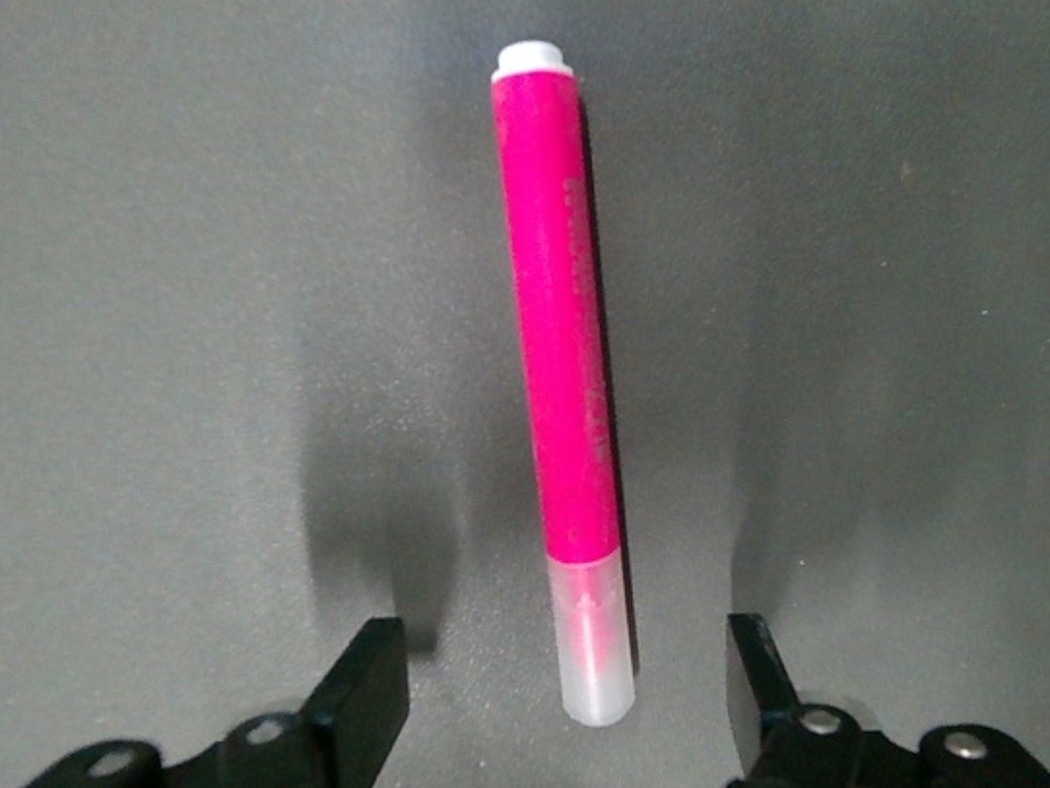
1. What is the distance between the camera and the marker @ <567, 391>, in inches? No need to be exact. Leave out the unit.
6
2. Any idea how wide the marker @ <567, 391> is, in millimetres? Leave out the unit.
16
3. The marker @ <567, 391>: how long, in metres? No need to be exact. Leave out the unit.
0.14
